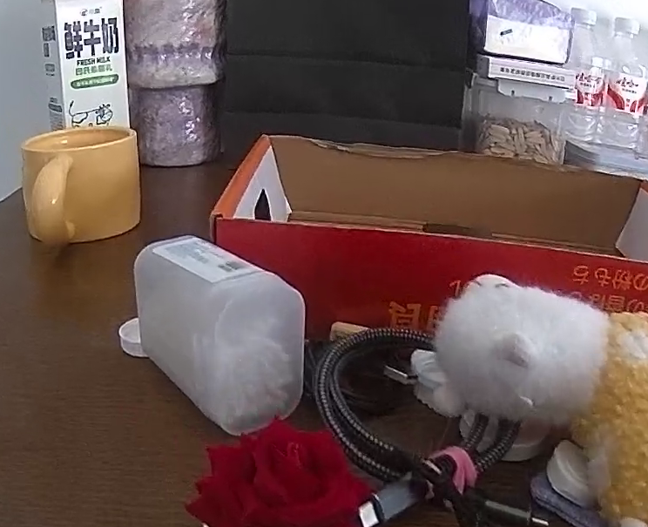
[request] From the camera's point of view, which is nearer: the yellow mug located at x=80, y=185 or the red rose located at x=276, y=498? Answer in a sentence.
[reply] Looking at the yellow mug located at x=80, y=185 and the red rose located at x=276, y=498, what sits nearer the lens is the red rose.
[request] Report the depth value at the frosted plastic container located at x=219, y=346. Answer in a sentence.
[reply] The frosted plastic container located at x=219, y=346 has a depth from the camera of 25.6 cm.
[request] Work out how far the yellow mug located at x=80, y=185 is from the red rose located at x=276, y=498. Answer in a sentence.
[reply] The distance of the yellow mug located at x=80, y=185 from the red rose located at x=276, y=498 is about 34.5 cm.
[request] If you stretched a string from the point at x=5, y=268 straight to the point at x=204, y=236, how long would it be? Answer in a sentence.
[reply] Measured point to point, the point at x=5, y=268 and the point at x=204, y=236 are 15.7 cm apart.
[request] Let me know the depth of the point at x=457, y=483. Answer in a sentence.
[reply] The estimated depth of the point at x=457, y=483 from the camera is 23.0 cm.
[request] What is the distance between the camera and the point at x=292, y=166? Answer in a sentence.
[reply] The point at x=292, y=166 appears at a camera distance of 53.2 cm.
[request] Is the point at x=56, y=357 in excess of 20 cm from the lens? Reply YES or NO.
[reply] YES
[request] Is the camera closer to the point at x=448, y=442 than to the point at x=204, y=236? Reply YES or NO.
[reply] YES
